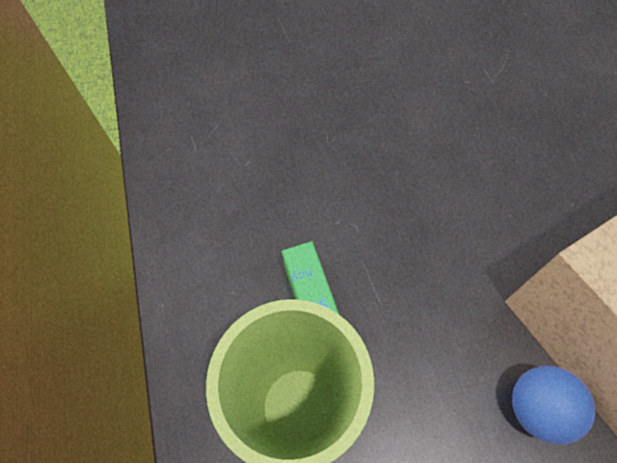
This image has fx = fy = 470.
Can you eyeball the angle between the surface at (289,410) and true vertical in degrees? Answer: 90
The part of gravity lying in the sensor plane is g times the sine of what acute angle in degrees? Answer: 26
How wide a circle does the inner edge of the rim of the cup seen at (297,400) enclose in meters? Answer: 0.058
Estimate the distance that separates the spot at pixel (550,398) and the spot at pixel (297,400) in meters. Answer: 0.135
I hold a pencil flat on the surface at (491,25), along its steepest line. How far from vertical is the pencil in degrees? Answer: 90
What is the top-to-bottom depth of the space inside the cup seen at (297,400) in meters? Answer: 0.096
